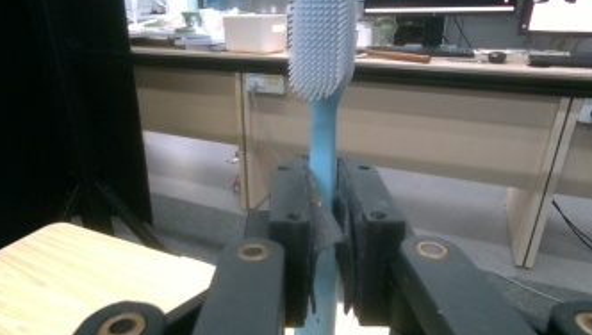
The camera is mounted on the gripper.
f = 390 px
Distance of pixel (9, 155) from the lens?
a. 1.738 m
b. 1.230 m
b
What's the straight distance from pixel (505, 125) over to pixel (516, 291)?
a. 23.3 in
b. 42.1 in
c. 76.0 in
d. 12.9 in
a
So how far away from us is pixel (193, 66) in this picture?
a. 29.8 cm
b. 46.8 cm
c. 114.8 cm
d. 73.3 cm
c
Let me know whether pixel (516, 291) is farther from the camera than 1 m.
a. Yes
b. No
a
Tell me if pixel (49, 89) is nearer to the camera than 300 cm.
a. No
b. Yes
b
